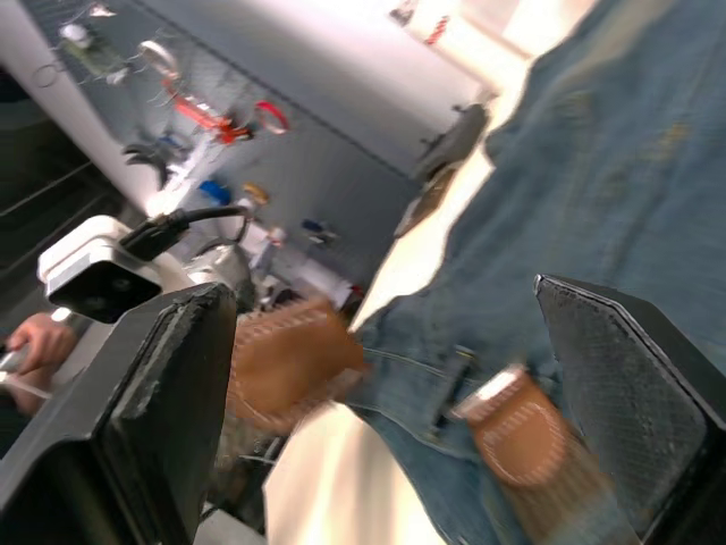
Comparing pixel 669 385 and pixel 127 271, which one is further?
pixel 127 271

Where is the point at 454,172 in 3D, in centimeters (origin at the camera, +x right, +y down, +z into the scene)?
(14.7, -14.9, 71.1)

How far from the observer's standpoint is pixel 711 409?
0.183 ft

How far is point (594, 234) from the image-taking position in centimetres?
23.3

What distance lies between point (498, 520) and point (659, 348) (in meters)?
0.14

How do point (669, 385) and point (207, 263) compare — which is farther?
point (207, 263)

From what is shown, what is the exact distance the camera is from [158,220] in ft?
0.79

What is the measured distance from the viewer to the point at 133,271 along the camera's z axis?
230 mm

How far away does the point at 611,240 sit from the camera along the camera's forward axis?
8.47 inches

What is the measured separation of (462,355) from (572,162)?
0.499 ft

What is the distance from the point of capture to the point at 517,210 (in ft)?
1.14

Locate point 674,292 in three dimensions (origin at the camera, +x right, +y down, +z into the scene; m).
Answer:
(0.116, 0.010, 0.164)

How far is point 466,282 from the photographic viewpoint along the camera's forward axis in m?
0.35

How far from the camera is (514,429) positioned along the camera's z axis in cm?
19.1

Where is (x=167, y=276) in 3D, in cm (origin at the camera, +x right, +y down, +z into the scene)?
(-10.9, 0.6, 24.9)

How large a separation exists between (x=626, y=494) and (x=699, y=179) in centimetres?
16.2

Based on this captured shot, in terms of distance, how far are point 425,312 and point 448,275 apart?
0.04 m

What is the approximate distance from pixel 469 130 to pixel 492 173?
1.095 ft

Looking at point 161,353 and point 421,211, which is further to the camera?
point 421,211

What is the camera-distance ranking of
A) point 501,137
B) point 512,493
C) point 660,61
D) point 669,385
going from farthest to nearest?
point 501,137, point 660,61, point 512,493, point 669,385

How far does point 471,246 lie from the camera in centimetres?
38.1

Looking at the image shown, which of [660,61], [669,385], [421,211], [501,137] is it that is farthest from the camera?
[421,211]

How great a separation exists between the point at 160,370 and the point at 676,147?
0.24m
